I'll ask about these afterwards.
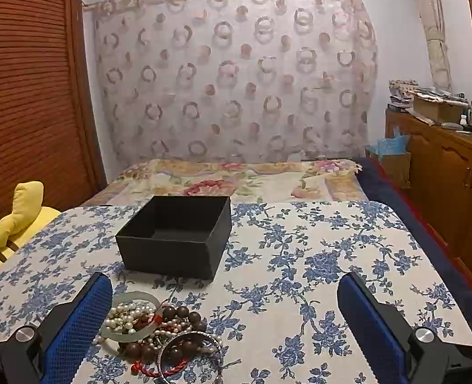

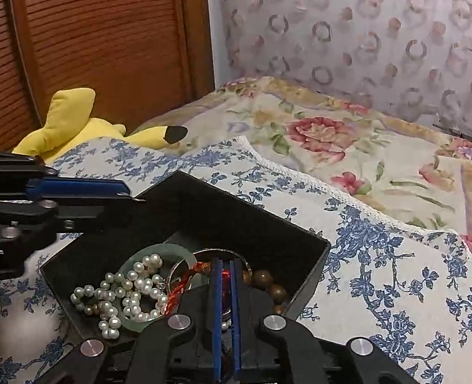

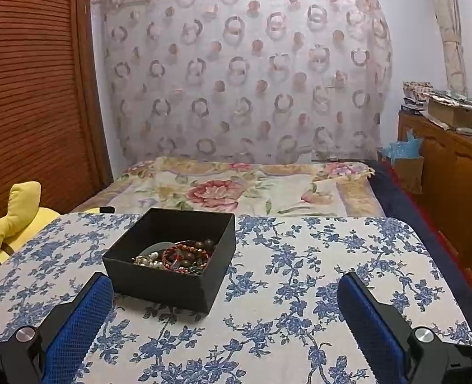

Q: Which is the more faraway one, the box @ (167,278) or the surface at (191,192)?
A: the surface at (191,192)
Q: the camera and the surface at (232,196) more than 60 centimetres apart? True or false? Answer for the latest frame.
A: true
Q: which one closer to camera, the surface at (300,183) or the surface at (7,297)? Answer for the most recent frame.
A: the surface at (7,297)
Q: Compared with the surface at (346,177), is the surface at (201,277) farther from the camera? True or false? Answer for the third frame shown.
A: false
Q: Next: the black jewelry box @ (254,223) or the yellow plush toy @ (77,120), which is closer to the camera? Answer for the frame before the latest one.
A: the black jewelry box
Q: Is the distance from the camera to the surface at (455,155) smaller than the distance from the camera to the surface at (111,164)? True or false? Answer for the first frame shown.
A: true
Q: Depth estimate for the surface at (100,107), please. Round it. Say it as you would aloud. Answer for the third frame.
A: two hundred ten centimetres
